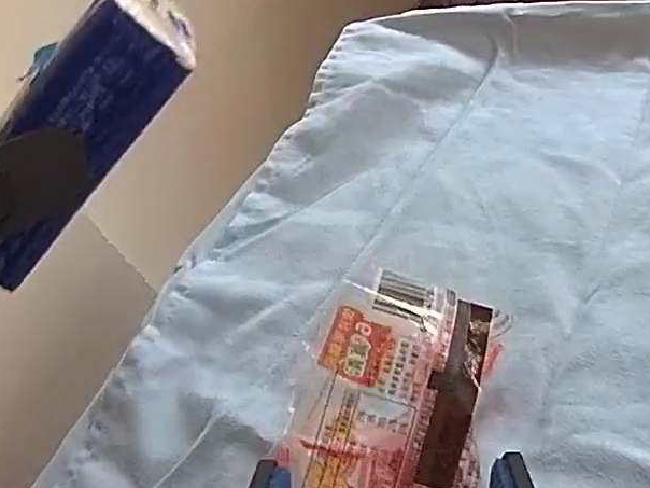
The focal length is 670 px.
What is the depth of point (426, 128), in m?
0.316
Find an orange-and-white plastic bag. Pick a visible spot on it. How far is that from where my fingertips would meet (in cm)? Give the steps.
Where the fingertips would meet: at (393, 487), depth ~ 12.9 cm
Orange-and-white plastic bag: at (376, 447), depth ~ 15.9 cm
Ahead = object depth - fingertip depth = 15.9 - 12.9 = 3.0 cm
Right of the fingertips ~ -0.4 cm
Down from the fingertips ~ -0.2 cm
Straight-line distance = sqrt(ahead**2 + right**2 + down**2) = sqrt(3.0**2 + (-0.4)**2 + (-0.2)**2) = 3.0 cm
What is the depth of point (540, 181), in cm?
26.3
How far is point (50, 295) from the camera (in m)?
0.588
